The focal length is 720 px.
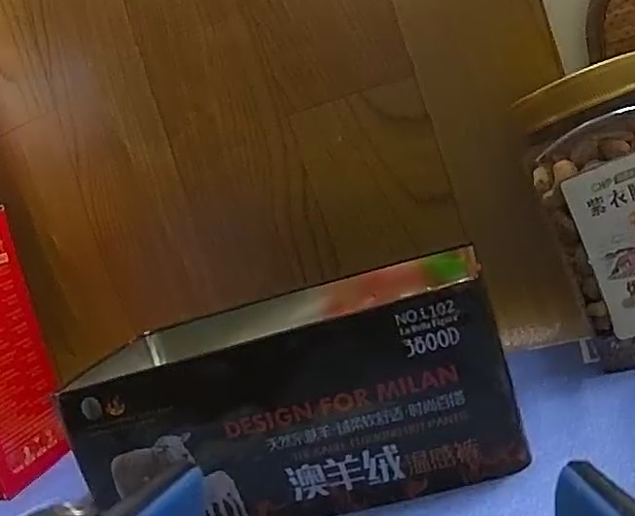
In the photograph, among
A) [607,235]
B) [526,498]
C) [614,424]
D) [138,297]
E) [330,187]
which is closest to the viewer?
[526,498]

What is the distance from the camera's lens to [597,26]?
0.405m

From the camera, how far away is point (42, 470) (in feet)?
1.591

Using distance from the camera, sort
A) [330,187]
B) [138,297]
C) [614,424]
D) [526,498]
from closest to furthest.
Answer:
[526,498] < [614,424] < [330,187] < [138,297]

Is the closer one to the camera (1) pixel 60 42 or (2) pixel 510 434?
(2) pixel 510 434

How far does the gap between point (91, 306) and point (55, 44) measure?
0.202m

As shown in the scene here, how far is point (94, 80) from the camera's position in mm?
496

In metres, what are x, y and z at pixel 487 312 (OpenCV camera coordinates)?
(0.065, 0.021, 0.274)

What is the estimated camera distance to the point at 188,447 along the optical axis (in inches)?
11.79

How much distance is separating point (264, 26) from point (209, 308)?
20.1cm

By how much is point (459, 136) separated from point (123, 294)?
272 mm

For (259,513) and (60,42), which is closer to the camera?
(259,513)

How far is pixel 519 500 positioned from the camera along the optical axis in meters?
0.251

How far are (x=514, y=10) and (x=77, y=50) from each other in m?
0.306

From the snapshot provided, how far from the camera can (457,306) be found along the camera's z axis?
0.896ft

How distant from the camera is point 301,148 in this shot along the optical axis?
469mm

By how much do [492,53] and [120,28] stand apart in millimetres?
254

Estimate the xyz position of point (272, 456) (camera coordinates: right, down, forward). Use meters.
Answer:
(-0.019, 0.082, 0.293)

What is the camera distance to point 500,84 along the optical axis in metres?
0.427

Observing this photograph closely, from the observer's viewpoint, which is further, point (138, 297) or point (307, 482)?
point (138, 297)

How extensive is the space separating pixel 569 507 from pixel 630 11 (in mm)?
369

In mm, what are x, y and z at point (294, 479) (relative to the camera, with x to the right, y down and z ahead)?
(-11, 92, 293)

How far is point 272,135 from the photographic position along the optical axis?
1.548 feet
